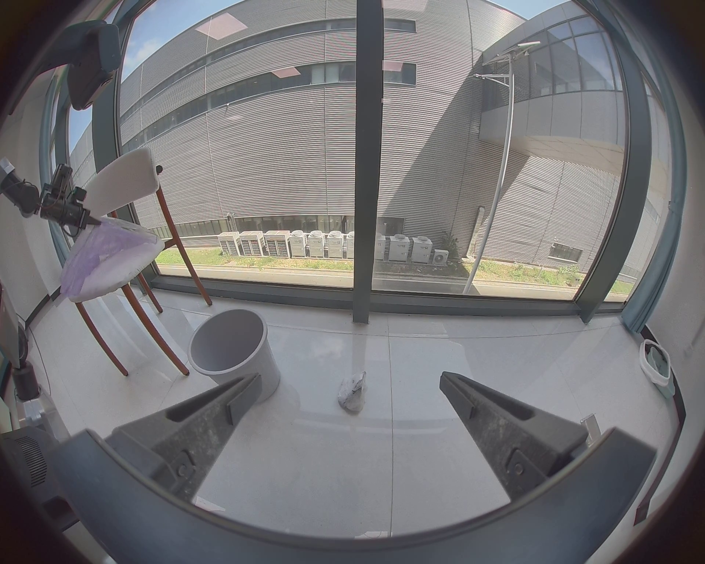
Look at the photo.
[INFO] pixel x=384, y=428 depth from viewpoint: 44.3 centimetres
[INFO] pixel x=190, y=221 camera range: 78.5 centimetres
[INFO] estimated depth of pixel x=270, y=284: 90.9 centimetres
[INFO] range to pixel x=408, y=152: 55.9 centimetres
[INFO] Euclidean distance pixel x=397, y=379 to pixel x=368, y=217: 50.8 centimetres
